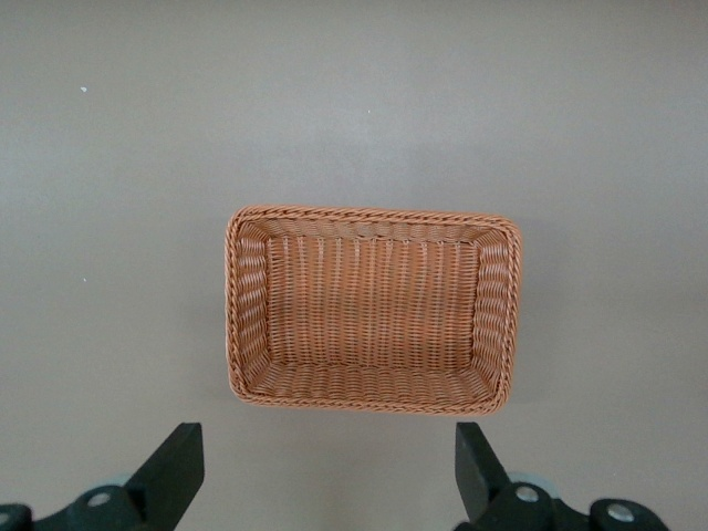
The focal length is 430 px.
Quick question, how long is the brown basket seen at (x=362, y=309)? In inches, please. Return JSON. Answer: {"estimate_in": 13.3}
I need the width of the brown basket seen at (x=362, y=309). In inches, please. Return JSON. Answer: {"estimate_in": 9.4}
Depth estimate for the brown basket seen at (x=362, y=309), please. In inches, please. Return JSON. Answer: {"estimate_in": 22.0}
